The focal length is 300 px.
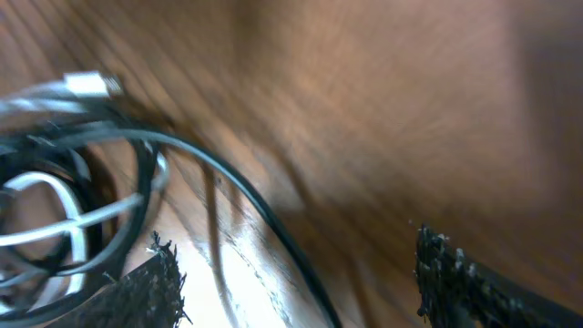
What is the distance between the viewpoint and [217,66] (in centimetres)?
14.8

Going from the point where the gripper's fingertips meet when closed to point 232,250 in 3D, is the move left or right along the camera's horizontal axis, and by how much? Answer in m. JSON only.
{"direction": "left", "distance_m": 0.025}

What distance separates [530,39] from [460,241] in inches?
3.26

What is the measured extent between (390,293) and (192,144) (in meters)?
0.110

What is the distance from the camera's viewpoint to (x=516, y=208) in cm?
10.7

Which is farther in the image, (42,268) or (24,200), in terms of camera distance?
(24,200)

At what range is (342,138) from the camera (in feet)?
0.417

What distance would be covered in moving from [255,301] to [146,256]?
6.0 centimetres

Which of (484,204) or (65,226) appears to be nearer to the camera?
(484,204)

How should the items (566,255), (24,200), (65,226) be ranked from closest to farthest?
1. (566,255)
2. (65,226)
3. (24,200)

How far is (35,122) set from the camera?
176 mm

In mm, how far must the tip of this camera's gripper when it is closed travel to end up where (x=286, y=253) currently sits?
32

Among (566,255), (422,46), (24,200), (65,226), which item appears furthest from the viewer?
(24,200)

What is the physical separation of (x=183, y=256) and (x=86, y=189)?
6.7 centimetres

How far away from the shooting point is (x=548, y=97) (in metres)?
0.109

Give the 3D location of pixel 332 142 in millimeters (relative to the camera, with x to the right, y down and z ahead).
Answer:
(19, -9, 128)

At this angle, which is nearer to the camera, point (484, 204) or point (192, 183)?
point (484, 204)

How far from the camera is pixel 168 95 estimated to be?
154 millimetres

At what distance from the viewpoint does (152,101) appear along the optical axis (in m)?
0.156

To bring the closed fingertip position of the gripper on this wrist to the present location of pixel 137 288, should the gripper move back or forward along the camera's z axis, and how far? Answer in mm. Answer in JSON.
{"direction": "back", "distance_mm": 22}

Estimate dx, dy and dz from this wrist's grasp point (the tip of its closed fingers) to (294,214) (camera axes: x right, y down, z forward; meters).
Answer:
(0.003, -0.012, 0.033)

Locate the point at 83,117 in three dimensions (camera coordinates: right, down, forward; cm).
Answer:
(-11.4, -2.5, 16.2)

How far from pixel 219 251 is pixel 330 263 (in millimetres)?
51

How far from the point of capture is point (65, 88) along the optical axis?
0.173m

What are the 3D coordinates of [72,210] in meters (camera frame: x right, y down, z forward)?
(-0.111, 0.024, 0.151)

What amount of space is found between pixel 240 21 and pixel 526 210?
0.484 ft

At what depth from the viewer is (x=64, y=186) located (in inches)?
6.06
